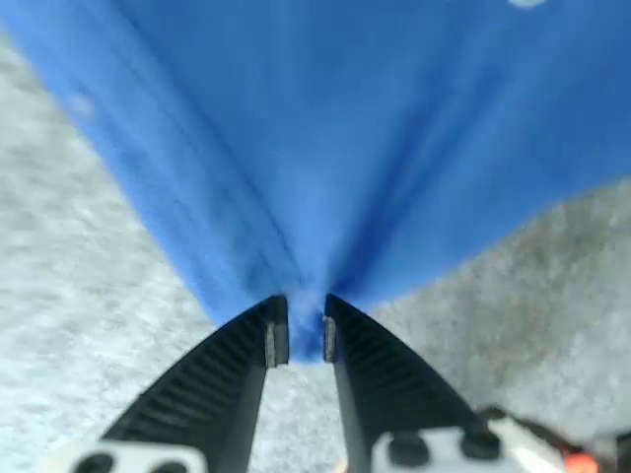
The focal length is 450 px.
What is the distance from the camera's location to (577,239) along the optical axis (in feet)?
0.49

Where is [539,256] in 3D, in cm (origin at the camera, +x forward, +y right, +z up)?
(15.4, 8.0, -0.8)

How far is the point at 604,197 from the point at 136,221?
14.0 cm

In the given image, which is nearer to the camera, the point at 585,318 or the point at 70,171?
the point at 70,171

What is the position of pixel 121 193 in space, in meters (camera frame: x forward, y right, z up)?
(0.118, -0.049, 0.010)

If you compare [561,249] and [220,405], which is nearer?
[220,405]

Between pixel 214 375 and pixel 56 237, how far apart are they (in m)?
0.06

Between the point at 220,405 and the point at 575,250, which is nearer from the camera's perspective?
the point at 220,405

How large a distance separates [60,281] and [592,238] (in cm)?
17.1

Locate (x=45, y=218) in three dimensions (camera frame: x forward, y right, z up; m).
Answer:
(0.120, -0.069, 0.004)

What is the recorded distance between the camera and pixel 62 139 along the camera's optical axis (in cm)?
10.7

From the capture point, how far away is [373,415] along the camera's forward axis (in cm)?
8.5

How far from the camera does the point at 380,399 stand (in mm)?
89

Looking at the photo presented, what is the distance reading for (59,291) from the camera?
13.7cm

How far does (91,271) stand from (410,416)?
0.325 ft

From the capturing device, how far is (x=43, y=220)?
120 mm

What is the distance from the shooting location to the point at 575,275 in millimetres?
163

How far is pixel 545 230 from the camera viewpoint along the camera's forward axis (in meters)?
0.15

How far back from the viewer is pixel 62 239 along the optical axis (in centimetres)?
12.5

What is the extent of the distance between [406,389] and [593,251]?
0.344 feet
